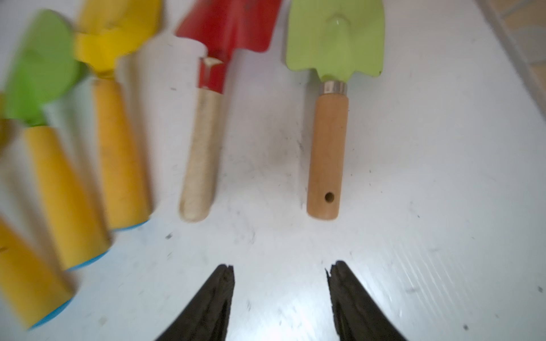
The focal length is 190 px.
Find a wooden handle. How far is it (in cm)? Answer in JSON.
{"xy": [332, 103], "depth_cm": 13.1}
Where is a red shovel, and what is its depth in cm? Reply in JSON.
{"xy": [230, 25], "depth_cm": 13.3}
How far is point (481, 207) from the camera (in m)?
0.142
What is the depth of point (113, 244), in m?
0.159
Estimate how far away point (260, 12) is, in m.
0.137
